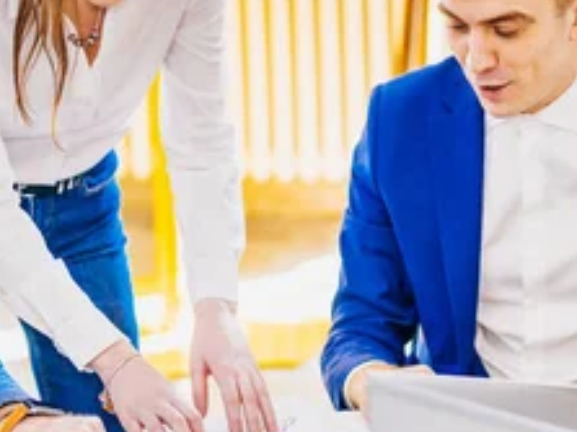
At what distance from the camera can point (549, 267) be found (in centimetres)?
242

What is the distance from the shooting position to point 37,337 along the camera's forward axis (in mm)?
2731

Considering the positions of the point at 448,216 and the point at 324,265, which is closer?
the point at 448,216

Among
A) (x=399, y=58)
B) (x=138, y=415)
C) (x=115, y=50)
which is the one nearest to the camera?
(x=138, y=415)

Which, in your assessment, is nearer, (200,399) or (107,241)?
(200,399)

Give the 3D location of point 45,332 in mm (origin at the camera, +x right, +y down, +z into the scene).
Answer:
(-294, 141, 2545)

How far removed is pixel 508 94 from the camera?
236 centimetres

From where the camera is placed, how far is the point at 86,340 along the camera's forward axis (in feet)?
8.02

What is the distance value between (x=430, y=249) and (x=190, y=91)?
1.64ft

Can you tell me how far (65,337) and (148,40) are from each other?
48 centimetres

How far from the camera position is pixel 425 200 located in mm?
2450

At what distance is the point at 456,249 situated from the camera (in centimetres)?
243

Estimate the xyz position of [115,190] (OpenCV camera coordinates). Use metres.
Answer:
(-0.23, -0.03, 2.82)

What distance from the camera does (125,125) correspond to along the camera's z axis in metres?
2.81

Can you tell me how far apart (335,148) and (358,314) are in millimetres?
2914

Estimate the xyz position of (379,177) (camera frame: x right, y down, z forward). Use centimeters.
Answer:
(11, -5, 249)

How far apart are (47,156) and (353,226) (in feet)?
1.41

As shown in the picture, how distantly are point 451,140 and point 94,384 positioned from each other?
604 mm

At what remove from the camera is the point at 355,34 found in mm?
5301

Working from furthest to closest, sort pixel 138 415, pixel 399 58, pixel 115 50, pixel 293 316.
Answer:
pixel 293 316 → pixel 399 58 → pixel 115 50 → pixel 138 415

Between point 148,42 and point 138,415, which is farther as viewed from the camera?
point 148,42

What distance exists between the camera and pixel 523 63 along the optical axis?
7.68 feet

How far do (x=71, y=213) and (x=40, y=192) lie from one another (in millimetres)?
58
